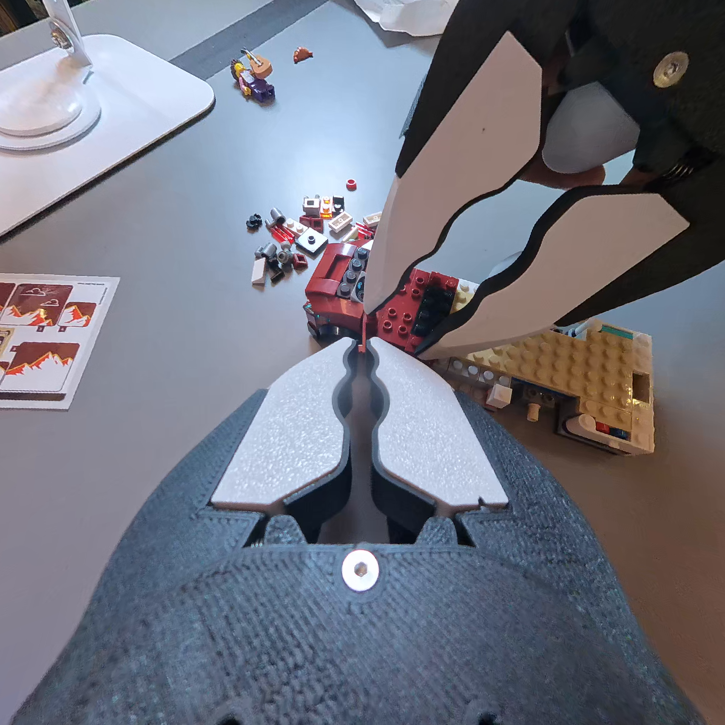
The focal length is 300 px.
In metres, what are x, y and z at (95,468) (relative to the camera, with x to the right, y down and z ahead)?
(-0.129, 0.051, 0.147)

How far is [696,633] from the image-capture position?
13.0 cm

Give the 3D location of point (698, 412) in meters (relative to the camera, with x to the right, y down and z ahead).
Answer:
(0.186, 0.028, 0.168)

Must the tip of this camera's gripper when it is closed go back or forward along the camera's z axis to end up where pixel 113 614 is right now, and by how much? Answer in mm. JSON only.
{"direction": "back", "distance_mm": 96}

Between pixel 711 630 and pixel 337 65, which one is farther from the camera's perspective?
pixel 337 65

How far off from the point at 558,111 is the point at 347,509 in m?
0.171

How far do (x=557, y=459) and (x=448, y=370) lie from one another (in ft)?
0.238

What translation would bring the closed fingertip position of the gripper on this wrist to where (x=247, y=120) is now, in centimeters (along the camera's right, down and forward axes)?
(-9.5, -19.3, 10.9)

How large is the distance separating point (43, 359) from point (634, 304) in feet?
1.156

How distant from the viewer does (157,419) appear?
0.517ft

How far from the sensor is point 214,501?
0.064 metres

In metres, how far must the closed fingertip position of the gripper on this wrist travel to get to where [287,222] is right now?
0.117

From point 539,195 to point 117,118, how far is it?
0.335 m

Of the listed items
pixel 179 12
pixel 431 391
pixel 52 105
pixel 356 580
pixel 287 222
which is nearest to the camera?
pixel 356 580

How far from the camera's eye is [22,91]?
236mm

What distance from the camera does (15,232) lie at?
0.656ft

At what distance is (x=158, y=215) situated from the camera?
0.210 metres

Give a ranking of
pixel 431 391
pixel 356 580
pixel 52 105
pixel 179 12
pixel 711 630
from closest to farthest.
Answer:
pixel 356 580
pixel 431 391
pixel 711 630
pixel 52 105
pixel 179 12

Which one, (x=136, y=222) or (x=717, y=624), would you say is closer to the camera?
(x=717, y=624)

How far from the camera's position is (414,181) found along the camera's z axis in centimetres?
9.8

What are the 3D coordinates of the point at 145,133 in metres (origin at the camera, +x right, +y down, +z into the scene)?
(-0.168, -0.177, 0.236)

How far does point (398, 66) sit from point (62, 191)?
304 mm

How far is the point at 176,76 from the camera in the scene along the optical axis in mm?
266

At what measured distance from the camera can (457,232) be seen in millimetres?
214

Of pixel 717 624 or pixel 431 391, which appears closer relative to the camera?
pixel 431 391

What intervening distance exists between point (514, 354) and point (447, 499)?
10.9 cm

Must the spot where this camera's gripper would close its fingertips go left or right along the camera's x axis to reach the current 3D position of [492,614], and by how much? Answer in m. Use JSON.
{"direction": "right", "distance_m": 0.020}
